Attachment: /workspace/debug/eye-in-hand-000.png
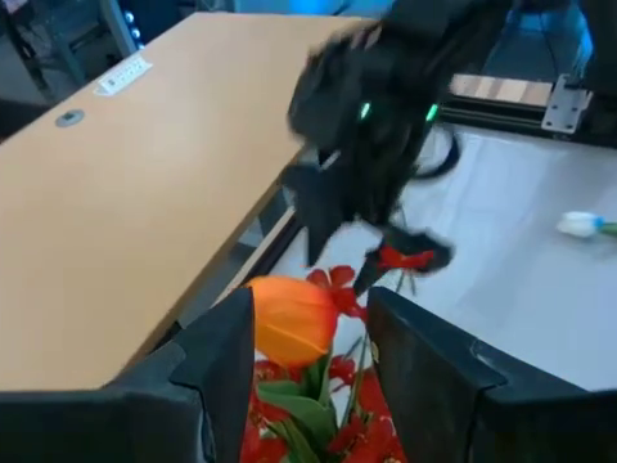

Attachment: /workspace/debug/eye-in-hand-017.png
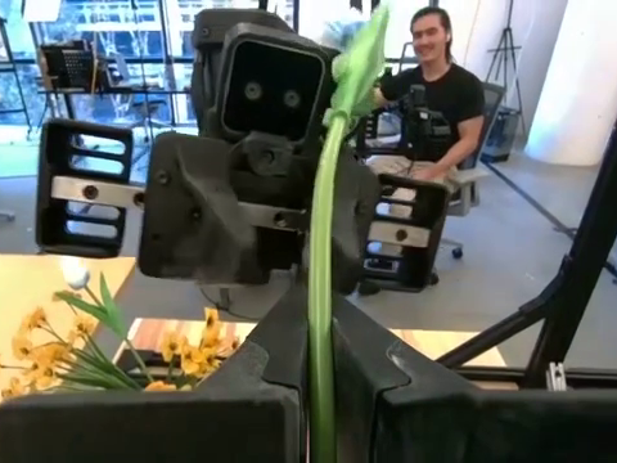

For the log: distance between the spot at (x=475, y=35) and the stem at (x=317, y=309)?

approx. 4563 millimetres

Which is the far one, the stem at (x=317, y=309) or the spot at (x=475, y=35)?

the spot at (x=475, y=35)

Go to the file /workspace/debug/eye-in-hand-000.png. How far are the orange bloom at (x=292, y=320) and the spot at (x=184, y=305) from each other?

approx. 486 millimetres

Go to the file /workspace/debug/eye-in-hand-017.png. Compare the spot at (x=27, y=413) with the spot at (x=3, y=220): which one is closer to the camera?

the spot at (x=27, y=413)

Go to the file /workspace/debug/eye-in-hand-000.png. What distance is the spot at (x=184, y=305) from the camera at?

approx. 603 millimetres

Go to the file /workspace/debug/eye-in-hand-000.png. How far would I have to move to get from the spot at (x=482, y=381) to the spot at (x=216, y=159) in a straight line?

approx. 800 millimetres

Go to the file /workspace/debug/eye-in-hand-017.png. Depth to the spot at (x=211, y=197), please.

approx. 160 millimetres

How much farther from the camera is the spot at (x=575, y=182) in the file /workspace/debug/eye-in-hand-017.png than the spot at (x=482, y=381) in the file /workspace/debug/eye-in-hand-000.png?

4364 millimetres

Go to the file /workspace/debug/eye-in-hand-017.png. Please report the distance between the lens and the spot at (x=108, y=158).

approx. 175 millimetres

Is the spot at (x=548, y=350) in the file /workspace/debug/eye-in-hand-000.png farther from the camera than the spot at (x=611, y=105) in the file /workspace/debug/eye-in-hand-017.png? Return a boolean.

false

